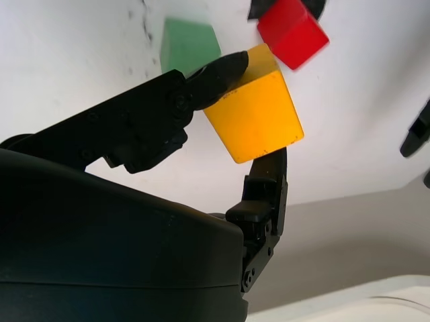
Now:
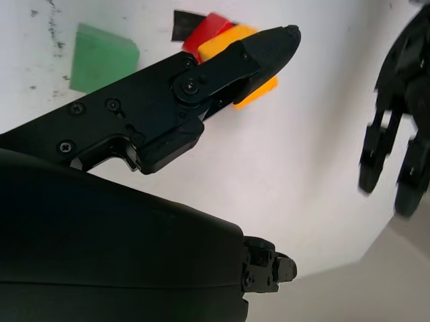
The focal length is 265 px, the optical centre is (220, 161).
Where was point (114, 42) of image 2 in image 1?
[200, 44]
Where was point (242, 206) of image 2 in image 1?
[295, 147]
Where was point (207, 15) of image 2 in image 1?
out of view
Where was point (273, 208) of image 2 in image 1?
[323, 149]
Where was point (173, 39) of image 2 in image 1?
[249, 18]
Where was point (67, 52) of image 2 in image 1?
[156, 42]
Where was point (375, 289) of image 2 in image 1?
[408, 215]
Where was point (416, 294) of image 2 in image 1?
out of view
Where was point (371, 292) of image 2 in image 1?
[404, 217]
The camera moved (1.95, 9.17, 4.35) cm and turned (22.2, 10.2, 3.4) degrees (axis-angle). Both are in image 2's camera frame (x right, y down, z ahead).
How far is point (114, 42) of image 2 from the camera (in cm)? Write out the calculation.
Match in image 1: (200, 44)
Lens distortion: small
With the camera's turn undone = (200, 44) rotated by (-22.2, -10.2, -3.4) degrees = (151, 155)
Shift in y = 155 − 42 = 113 px
Pixels from centre = 155 − 161 = -6 px
Depth = (focal length × move down − pixels from centre × move ahead) / shift = (265 × 9.17 − (-6) × 4.35) / 113 = (2430.05 − (-26.1)) / 113 = 2456.15 / 113 = 21.7 cm
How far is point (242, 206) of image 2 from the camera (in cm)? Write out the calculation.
Match in image 1: (295, 147)
Lens distortion: small
With the camera's turn undone = (295, 147) rotated by (-22.2, -10.2, -3.4) degrees = (250, 249)
Shift in y = 249 − 206 = 43 px
Pixels from centre = 249 − 161 = 88 px
Depth = (focal length × move down − pixels from centre × move ahead) / shift = (265 × 9.17 − 88 × 4.35) / 43 = (2430.05 − 382.8) / 43 = 2047.25 / 43 = 47.6 cm
